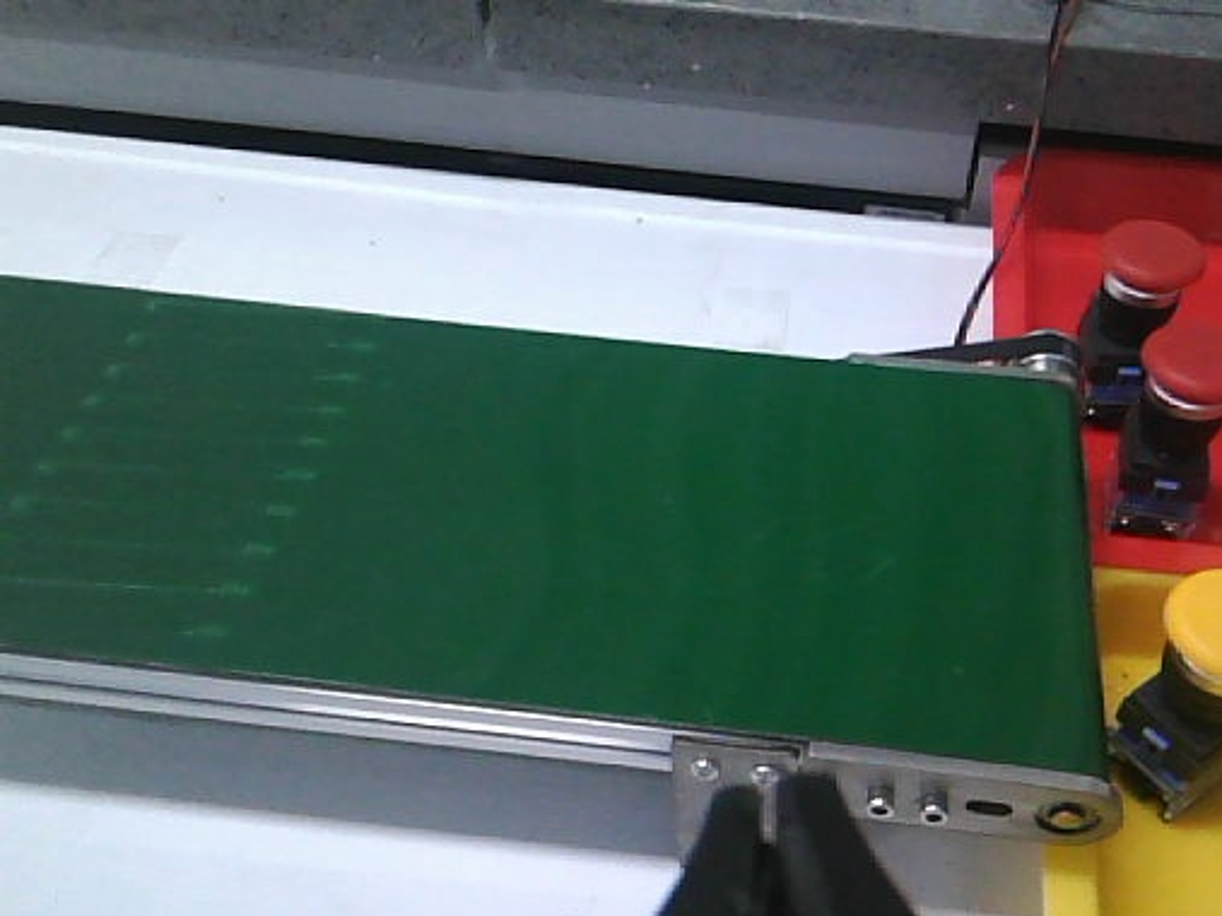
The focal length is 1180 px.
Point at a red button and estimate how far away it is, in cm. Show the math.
Location: (1153, 254)
Opposite edges: (1102, 256), (1203, 256)
Size in pixels = 1203 − 1102 = 101 px
Actual size ≈ 3.5 cm
Distance from the camera = focal length × actual size ÷ size in pixels = 1180 × 3.5 ÷ 101 = 40.9 cm
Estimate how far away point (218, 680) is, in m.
0.307
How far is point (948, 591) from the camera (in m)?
0.331
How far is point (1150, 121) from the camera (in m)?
0.512
